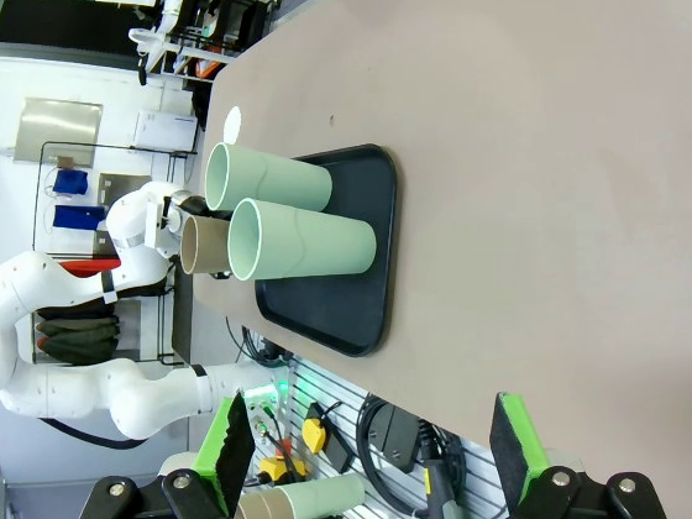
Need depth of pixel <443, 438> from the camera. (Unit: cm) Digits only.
60.9
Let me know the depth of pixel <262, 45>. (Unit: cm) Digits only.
85.2
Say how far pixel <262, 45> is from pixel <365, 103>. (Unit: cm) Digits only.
42.1
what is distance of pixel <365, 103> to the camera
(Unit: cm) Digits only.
57.0
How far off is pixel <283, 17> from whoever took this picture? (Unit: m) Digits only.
2.744
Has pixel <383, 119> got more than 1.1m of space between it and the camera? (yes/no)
No
